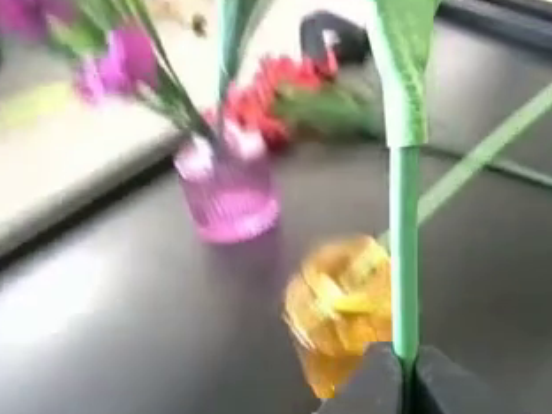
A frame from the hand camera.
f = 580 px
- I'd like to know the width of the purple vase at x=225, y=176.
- 7.1 cm
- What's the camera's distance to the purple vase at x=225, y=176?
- 43.2 cm
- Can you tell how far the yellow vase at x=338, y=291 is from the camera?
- 29.8 cm
